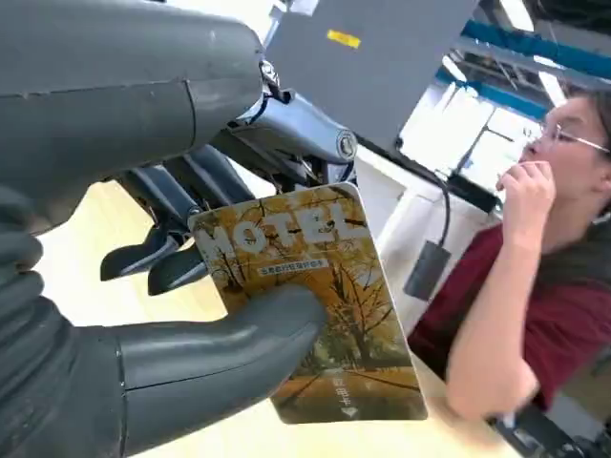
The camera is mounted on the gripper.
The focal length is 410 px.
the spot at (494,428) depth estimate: 23.3 inches
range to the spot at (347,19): 24.1 inches
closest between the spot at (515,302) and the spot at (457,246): the spot at (515,302)
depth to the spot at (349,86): 23.0 inches
